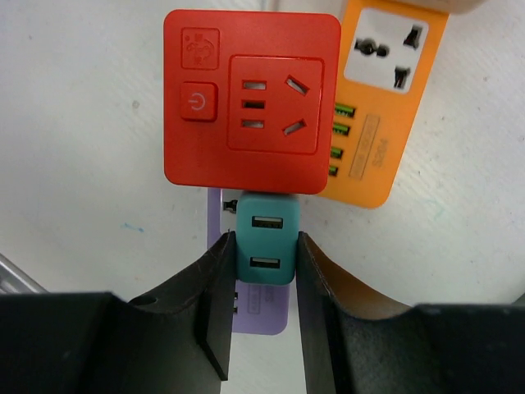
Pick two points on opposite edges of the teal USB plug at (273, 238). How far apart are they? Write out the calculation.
Physical size ≈ 2.5 cm
Edges: (236, 237), (296, 240)
Apparent size = sqrt((296 - 236)^2 + (240 - 237)^2) = 60 px
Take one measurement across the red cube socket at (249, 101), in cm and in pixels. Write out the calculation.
Physical size ≈ 6.0 cm
Edges: (164, 98), (333, 104)
Apparent size = sqrt((333 - 164)^2 + (104 - 98)^2) = 169 px
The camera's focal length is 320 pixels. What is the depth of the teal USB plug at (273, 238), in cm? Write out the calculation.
Depth = focal length * physical size / apparent size = 320 * 2.5 / 60 = 13.3 cm
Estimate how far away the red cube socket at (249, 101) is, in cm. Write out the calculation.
Depth = focal length * physical size / apparent size = 320 * 6.0 / 169 = 11.4 cm
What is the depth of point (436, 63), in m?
0.183
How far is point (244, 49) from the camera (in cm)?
10.9
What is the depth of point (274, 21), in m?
0.106
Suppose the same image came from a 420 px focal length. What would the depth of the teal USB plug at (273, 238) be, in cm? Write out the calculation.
Depth = focal length * physical size / apparent size = 420 * 2.5 / 60 = 17.5 cm
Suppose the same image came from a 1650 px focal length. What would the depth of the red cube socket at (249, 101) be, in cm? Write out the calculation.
Depth = focal length * physical size / apparent size = 1650 * 6.0 / 169 = 58.6 cm
